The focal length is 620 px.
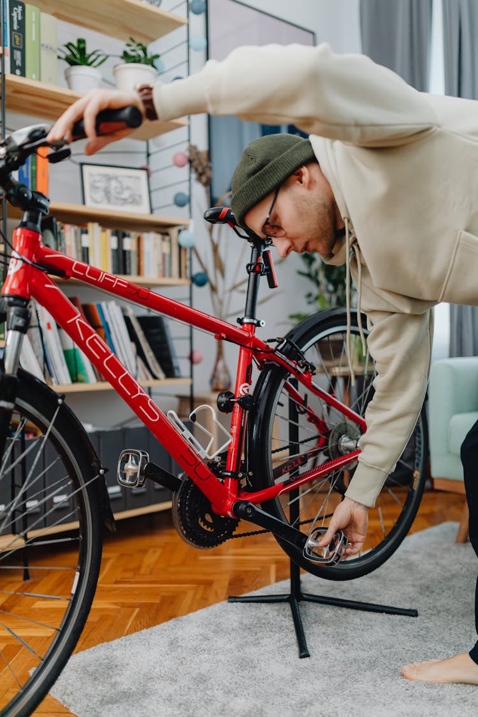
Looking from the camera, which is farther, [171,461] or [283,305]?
[283,305]

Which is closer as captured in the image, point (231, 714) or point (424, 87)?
point (231, 714)

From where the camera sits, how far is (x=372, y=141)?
727 mm

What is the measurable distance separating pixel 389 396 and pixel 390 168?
1.57 ft

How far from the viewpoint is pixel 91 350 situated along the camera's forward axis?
3.62 ft

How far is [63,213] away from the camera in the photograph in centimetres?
212

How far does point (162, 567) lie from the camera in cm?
184

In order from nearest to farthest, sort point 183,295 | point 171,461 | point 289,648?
point 289,648 < point 171,461 < point 183,295

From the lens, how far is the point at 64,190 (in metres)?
2.40

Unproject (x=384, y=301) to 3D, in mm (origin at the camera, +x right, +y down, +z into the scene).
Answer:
(245, -97, 1053)

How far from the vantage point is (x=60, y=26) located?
2334 mm

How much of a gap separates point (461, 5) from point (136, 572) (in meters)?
2.81

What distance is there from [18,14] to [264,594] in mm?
1817

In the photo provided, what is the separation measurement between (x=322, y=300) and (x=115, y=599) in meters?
1.79

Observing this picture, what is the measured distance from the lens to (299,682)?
1187 millimetres

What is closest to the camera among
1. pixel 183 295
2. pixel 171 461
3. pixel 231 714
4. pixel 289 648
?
pixel 231 714

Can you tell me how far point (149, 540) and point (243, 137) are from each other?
1880 mm

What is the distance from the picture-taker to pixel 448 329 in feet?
10.2

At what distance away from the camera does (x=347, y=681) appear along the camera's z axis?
3.89ft

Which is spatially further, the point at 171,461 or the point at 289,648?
the point at 171,461

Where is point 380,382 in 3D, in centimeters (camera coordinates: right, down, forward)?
(25, 4, 112)

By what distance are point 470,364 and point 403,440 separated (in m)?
1.06

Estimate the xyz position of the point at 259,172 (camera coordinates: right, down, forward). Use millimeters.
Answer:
(31, -283, 950)
